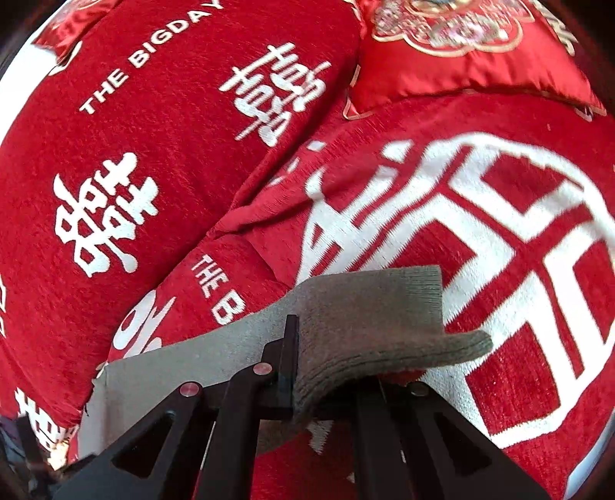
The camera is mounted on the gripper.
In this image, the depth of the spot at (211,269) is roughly 29 centimetres.
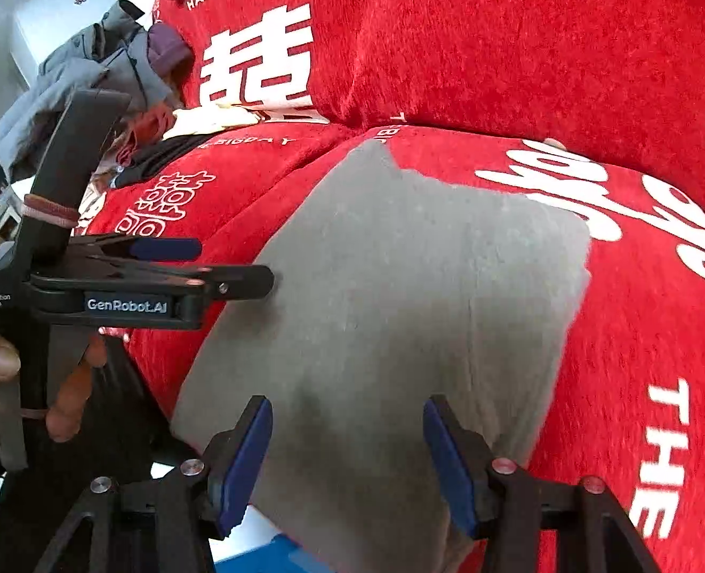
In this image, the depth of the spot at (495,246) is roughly 19 centimetres.
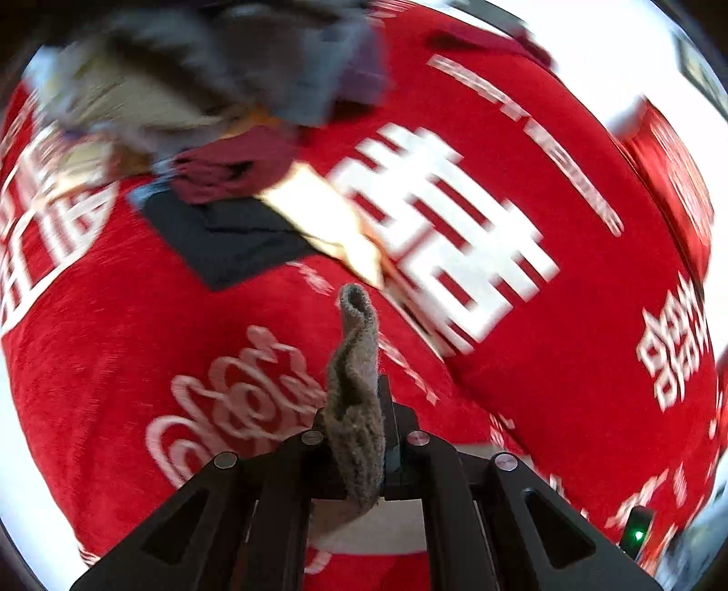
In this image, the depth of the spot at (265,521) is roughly 4 centimetres.
